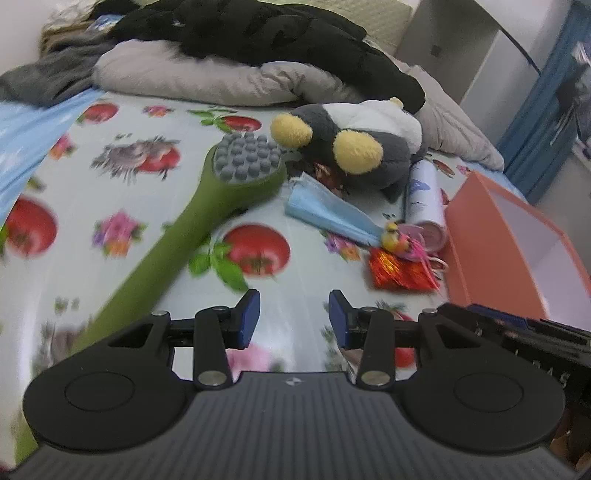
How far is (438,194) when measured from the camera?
38.2 cm

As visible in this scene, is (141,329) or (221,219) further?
(221,219)

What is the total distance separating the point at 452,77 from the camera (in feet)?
5.21

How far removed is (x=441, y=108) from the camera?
829mm

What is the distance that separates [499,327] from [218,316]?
14.0cm

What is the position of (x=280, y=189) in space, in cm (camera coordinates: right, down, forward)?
(-1.9, -5.5, 35.7)

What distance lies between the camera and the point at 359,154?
29.1 cm

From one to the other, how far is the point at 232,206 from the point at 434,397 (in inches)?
10.56

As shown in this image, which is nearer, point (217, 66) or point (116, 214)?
point (116, 214)

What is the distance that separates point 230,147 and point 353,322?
269mm

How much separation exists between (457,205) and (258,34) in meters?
0.51

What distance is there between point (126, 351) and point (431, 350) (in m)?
0.09

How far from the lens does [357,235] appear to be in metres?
0.32

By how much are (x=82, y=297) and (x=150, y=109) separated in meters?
0.34

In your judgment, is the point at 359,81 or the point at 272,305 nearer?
the point at 272,305

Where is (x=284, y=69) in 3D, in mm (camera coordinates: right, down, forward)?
(-19, -312, 465)

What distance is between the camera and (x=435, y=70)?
67.95 inches

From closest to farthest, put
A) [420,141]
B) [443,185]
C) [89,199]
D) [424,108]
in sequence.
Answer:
[89,199], [420,141], [443,185], [424,108]

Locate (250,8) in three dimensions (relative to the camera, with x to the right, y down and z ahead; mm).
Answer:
(-97, -494, 456)

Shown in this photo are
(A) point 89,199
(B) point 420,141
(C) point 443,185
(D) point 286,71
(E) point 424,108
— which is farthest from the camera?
(E) point 424,108

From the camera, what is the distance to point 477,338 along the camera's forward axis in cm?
7.0

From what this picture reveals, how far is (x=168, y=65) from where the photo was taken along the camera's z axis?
1.445 ft

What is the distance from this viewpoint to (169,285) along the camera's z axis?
22.5 centimetres
